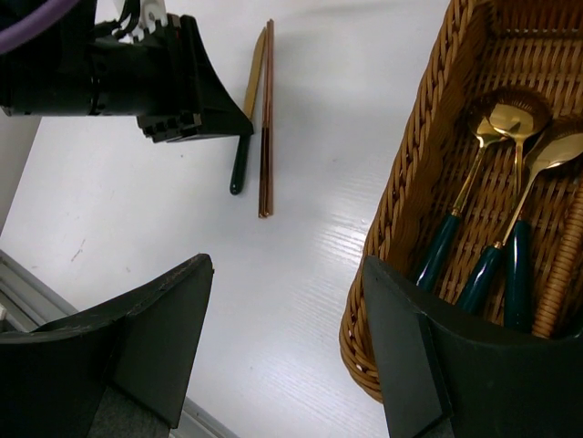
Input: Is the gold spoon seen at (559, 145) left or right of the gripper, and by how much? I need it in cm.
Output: It comes to 17.2 cm right.
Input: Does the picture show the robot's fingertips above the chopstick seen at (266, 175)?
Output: No.
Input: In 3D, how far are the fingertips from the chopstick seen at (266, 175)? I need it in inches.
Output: Roughly 8.8 in.
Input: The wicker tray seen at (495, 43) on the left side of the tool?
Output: no
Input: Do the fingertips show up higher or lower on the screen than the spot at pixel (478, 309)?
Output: The fingertips are higher in the frame.
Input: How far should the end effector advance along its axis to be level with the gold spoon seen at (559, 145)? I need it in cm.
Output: It's 10.0 cm.
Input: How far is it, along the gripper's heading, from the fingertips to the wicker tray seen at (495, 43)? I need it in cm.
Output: Around 19.1 cm to go.
